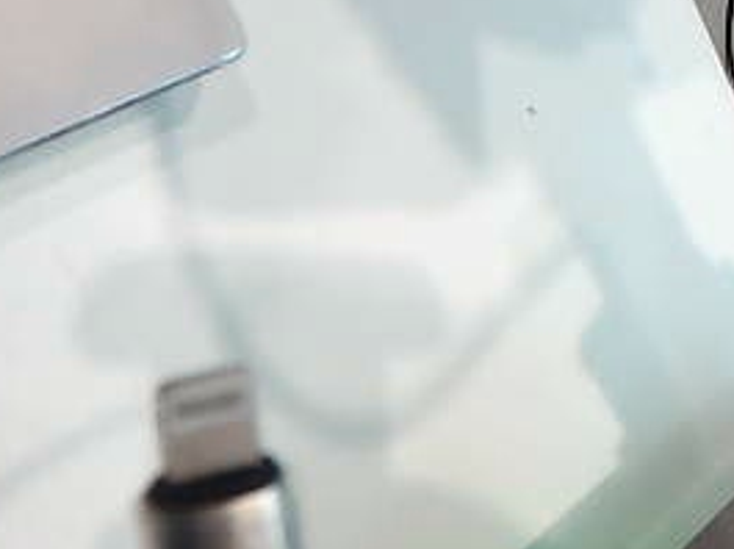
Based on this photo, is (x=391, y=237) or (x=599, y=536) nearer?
(x=391, y=237)

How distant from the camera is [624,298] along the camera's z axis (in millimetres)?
394

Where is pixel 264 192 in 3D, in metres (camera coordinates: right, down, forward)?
(-0.026, -0.021, 0.324)

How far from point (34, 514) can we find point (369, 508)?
0.089 meters

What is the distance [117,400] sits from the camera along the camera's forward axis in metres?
0.292

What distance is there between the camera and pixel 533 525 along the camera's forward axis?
35.9cm

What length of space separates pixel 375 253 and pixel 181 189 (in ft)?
0.195

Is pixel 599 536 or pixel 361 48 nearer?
pixel 361 48

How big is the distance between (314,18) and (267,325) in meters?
0.087

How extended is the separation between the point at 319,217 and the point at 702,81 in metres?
0.171

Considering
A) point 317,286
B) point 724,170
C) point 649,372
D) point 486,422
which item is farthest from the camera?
point 724,170

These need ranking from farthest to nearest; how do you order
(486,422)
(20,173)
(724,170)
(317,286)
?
1. (724,170)
2. (486,422)
3. (317,286)
4. (20,173)

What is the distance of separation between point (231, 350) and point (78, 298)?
0.041 metres

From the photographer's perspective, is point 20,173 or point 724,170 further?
point 724,170

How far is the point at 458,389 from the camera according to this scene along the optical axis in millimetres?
351

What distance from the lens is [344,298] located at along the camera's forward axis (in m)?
0.333

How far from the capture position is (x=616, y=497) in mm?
379

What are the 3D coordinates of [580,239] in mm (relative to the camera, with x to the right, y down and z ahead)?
(66, -11, 387)

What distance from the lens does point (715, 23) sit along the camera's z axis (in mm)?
1496

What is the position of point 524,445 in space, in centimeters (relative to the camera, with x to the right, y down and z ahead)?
(4.5, 4.9, 36.1)

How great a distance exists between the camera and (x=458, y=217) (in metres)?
0.361

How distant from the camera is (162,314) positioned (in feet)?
0.992

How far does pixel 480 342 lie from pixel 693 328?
0.091 meters
